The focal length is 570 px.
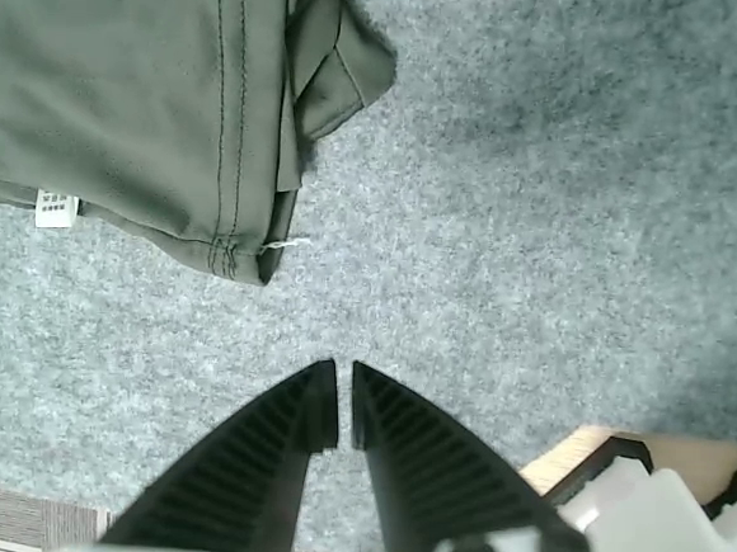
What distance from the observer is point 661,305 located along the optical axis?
21.2cm

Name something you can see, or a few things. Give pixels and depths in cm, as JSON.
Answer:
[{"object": "olive shirt", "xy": [130, 88], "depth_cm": 16.8}]

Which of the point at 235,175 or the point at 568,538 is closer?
the point at 568,538

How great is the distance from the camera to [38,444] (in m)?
0.26

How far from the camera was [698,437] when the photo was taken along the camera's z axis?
0.737 feet

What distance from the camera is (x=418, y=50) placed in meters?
0.20

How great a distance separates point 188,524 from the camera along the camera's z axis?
0.08 m

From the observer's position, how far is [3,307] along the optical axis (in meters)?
0.24

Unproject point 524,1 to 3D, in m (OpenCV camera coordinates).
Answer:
(0.051, -0.089, 0.188)

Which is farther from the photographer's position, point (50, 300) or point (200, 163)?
point (50, 300)

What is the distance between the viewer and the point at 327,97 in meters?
0.19

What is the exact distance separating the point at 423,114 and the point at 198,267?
3.86 inches

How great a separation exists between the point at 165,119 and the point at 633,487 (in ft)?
0.69

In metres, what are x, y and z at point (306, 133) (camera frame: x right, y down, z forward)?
(-0.021, -0.048, 0.195)

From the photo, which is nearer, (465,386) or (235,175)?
(235,175)

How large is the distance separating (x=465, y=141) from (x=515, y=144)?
0.68 inches

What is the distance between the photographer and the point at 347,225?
216mm

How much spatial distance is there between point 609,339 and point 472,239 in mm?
65
